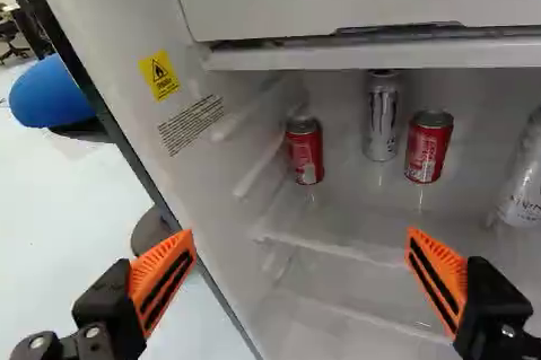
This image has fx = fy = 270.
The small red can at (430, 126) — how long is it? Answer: 11cm
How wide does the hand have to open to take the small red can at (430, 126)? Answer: 5cm
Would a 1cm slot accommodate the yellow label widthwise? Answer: no
